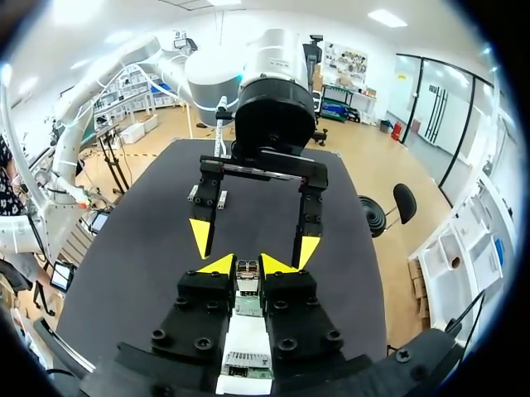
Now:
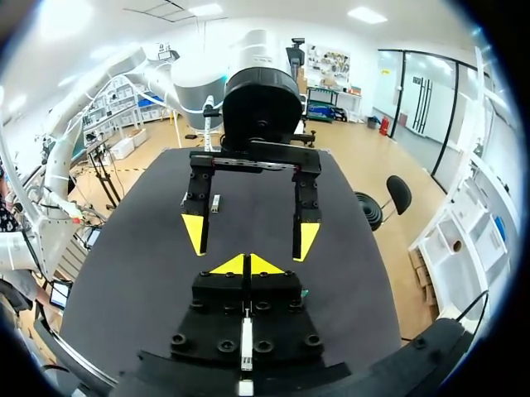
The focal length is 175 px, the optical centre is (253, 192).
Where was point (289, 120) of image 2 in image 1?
[300, 135]
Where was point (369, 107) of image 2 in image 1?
[383, 110]
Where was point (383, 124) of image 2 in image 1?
[395, 129]
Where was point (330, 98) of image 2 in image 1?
[345, 97]
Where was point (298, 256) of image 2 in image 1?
[296, 266]
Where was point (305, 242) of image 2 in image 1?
[305, 254]
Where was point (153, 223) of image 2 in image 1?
[159, 215]
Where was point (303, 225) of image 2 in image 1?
[304, 238]
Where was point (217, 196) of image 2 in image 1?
[224, 192]
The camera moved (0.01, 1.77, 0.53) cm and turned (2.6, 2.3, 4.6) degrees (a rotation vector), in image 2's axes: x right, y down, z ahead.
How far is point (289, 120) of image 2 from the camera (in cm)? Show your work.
In image 1: (300, 135)
Lens distortion: too large to triangulate
Depth: about 13.8 cm
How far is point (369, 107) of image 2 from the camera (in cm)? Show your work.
In image 1: (383, 110)
Lens distortion: too large to triangulate
Depth: about 330.1 cm
